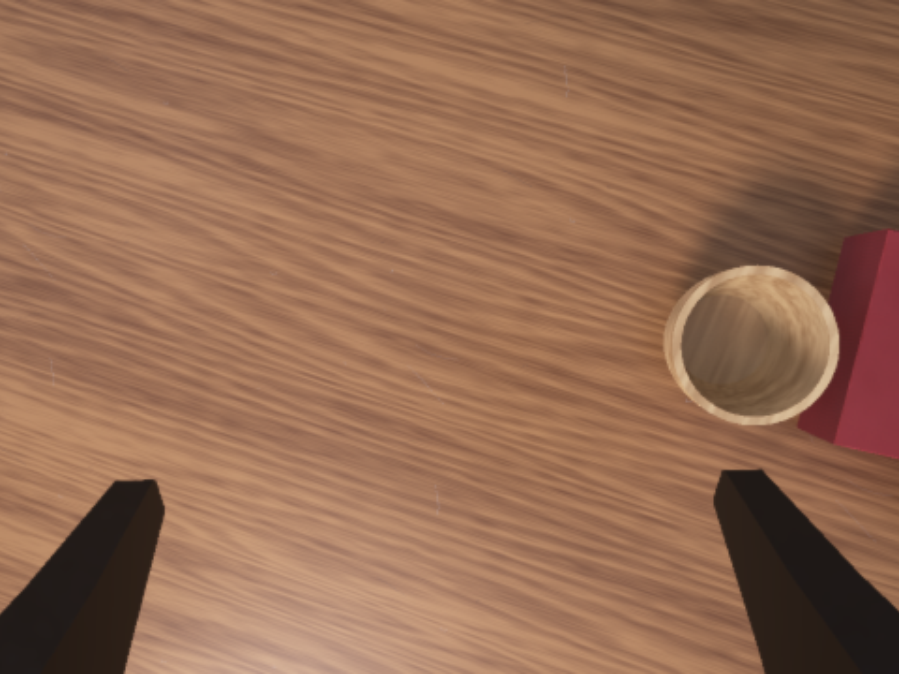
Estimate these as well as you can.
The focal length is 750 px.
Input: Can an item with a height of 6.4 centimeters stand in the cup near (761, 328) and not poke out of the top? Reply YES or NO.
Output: NO
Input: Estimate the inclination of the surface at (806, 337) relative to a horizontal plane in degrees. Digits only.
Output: 84
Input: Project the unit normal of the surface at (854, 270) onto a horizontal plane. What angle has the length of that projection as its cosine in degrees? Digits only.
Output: 0
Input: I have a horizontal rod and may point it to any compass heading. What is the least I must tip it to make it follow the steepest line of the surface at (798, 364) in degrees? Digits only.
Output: 82
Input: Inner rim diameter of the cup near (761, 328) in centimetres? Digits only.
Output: 4.6
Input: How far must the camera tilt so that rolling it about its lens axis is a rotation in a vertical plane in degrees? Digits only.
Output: 84
